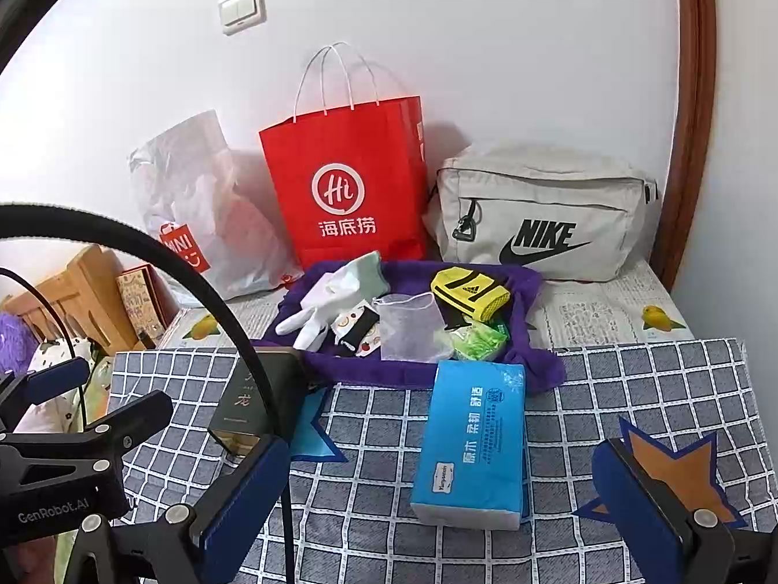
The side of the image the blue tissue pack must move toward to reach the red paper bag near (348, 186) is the left.
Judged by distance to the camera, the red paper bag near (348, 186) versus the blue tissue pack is farther.
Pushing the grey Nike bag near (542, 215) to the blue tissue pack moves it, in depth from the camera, closer
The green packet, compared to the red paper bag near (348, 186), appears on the right side in the image.
